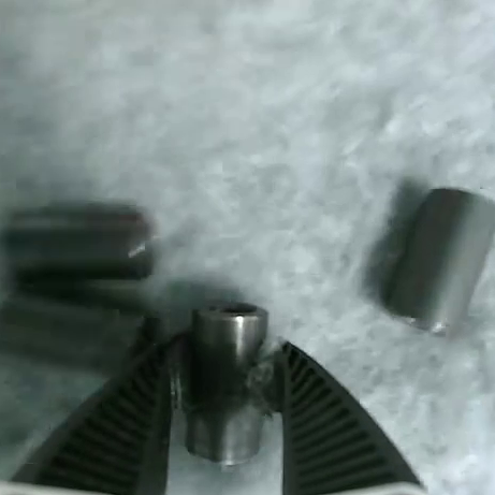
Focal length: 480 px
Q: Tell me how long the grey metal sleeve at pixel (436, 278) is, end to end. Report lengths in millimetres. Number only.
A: 33
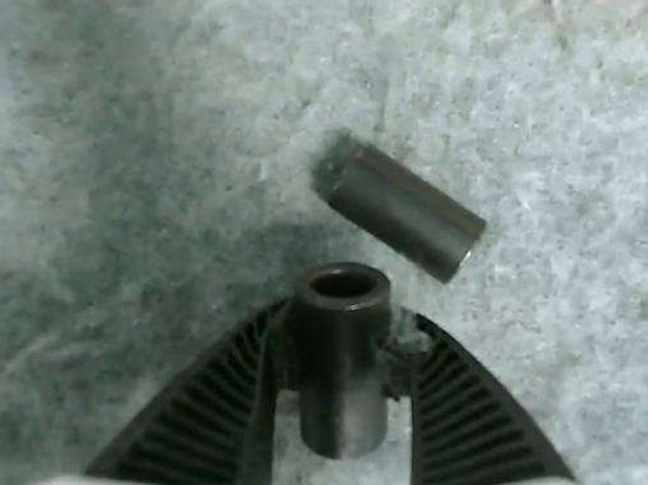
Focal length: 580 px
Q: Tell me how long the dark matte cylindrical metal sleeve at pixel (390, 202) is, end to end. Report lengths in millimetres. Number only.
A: 33
